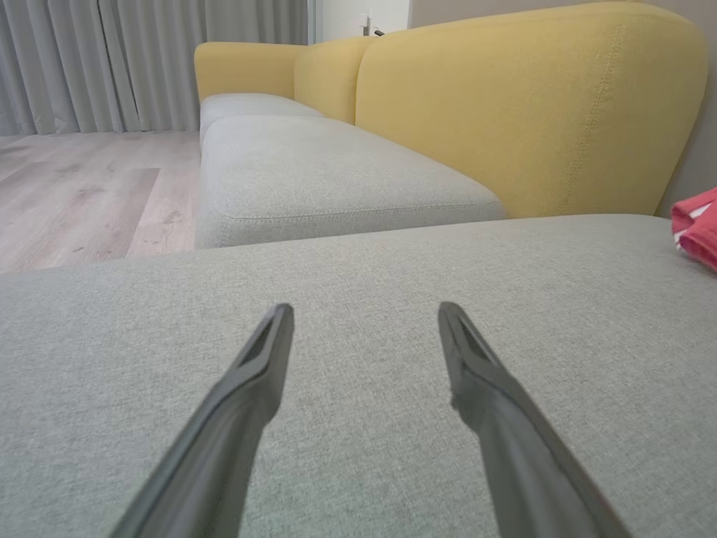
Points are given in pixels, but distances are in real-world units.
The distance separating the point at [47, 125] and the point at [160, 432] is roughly 3.75 metres.
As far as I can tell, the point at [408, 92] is 1.11 metres from the camera.
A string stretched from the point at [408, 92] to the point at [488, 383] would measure 1.18 metres.
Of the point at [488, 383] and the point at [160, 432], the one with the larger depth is the point at [160, 432].
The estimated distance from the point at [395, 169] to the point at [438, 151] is 0.34 metres.
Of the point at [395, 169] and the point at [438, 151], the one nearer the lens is the point at [395, 169].
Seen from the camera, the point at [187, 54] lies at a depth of 2.99 metres.
